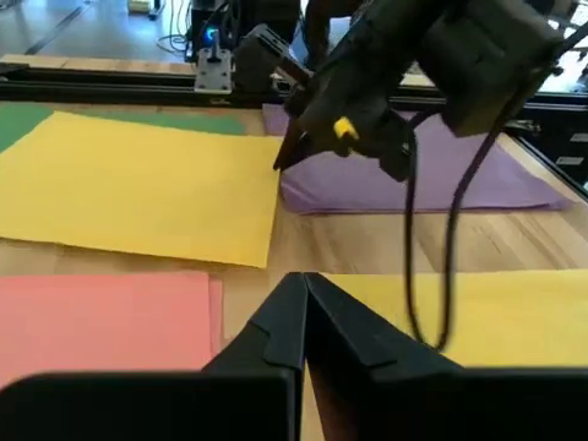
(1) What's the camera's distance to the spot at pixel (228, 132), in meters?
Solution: 0.497
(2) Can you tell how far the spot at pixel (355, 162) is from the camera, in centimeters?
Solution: 47.2
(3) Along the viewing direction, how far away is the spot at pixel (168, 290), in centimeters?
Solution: 29.1
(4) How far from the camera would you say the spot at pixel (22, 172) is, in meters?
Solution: 0.384
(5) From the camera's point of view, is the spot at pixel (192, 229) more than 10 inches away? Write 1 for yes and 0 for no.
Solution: 1
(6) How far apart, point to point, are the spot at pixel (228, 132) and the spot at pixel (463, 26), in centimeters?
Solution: 30.8
